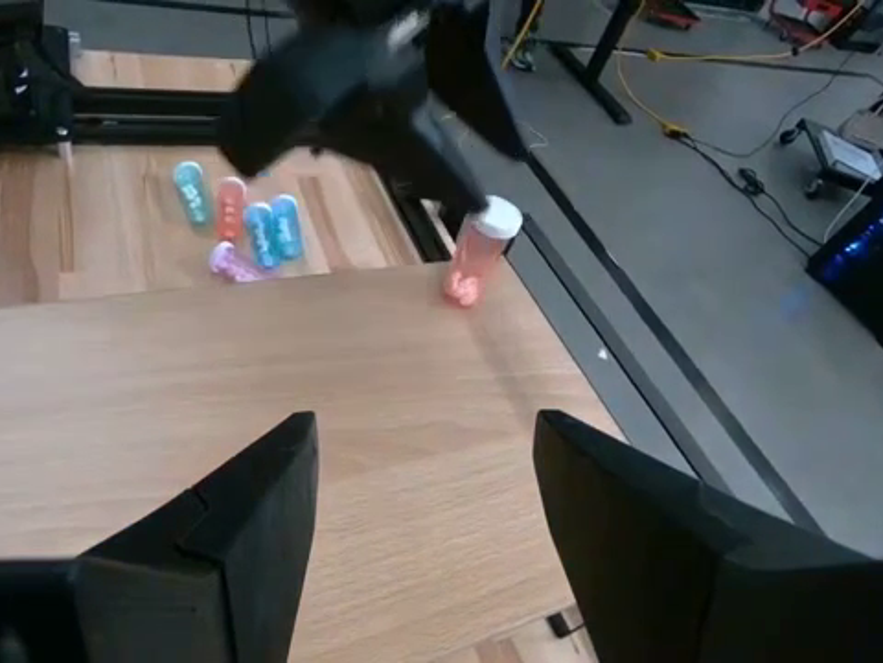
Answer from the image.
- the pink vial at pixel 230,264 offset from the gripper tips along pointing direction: 15.5 inches
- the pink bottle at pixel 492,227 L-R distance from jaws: Right: 1.8 inches
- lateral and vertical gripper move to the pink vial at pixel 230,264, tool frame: Left: 5.4 inches; down: 2.7 inches
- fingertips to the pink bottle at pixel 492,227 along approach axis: 7.9 inches
